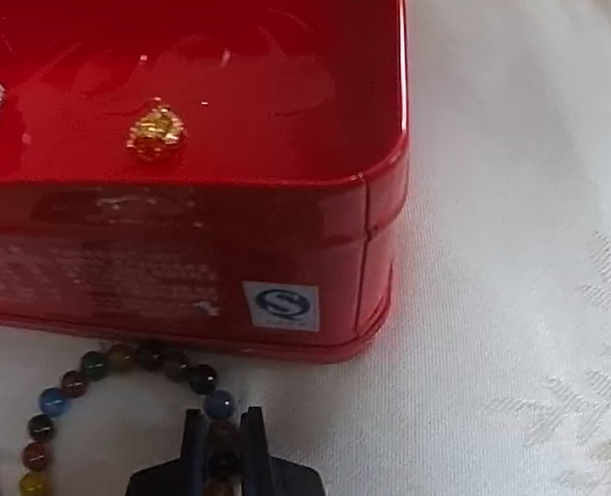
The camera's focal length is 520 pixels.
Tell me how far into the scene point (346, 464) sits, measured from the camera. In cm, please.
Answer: About 11 cm.
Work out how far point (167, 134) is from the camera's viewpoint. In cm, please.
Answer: Close to 17 cm.
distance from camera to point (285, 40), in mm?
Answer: That's 209 mm.
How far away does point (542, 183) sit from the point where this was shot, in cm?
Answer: Looks like 16 cm.
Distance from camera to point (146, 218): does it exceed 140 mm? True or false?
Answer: False
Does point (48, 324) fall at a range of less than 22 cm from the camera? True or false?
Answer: True
